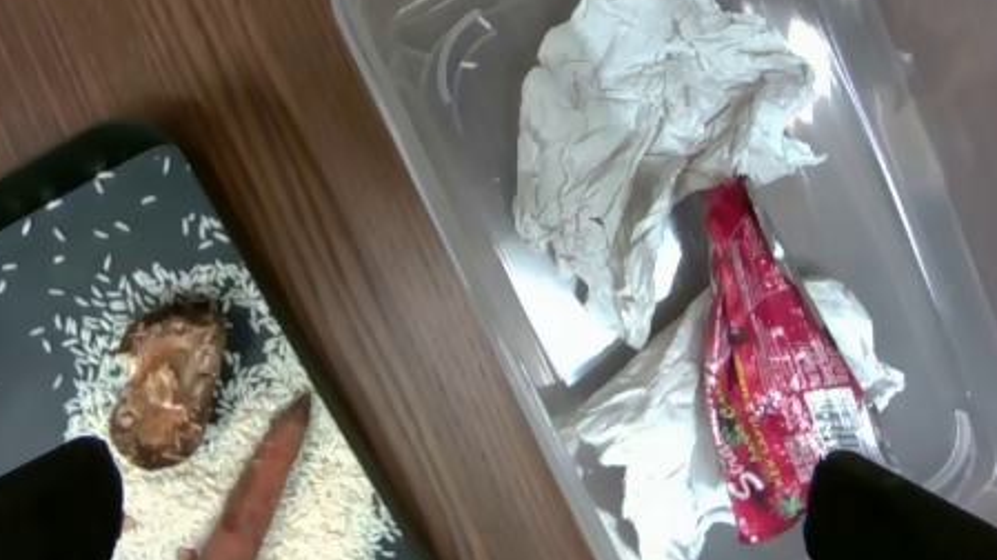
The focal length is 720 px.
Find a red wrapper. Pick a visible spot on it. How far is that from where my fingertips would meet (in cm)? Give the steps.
Where the fingertips would meet: at (459, 480), depth: about 9.5 cm
Red wrapper: at (782, 387), depth: about 27.2 cm
Forward = object depth - fingertip depth = 27.2 - 9.5 = 17.7 cm
Right of the fingertips: about 12.1 cm
Down from the fingertips: about 2.8 cm
Straight-line distance = sqrt(forward^2 + right^2 + down^2) = sqrt(17.7^2 + 12.1^2 + 2.8^2) = 21.6 cm
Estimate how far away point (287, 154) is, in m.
0.296
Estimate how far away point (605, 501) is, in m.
0.310
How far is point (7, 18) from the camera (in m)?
0.286
